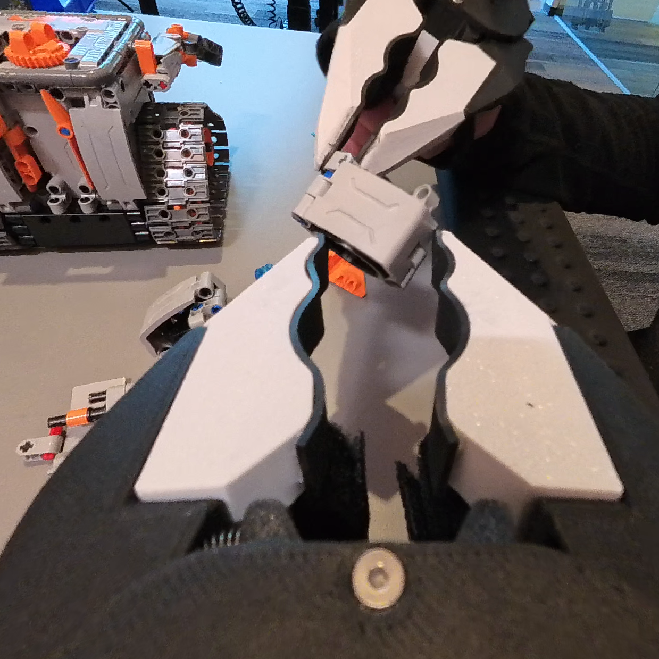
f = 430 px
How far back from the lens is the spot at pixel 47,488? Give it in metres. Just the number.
0.071
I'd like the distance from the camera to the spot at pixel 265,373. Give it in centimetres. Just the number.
8.5
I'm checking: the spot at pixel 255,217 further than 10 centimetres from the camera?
Yes.
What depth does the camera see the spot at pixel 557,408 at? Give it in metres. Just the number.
0.072
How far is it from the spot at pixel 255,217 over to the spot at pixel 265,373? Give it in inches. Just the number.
10.4
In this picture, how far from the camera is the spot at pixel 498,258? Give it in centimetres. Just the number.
27.4
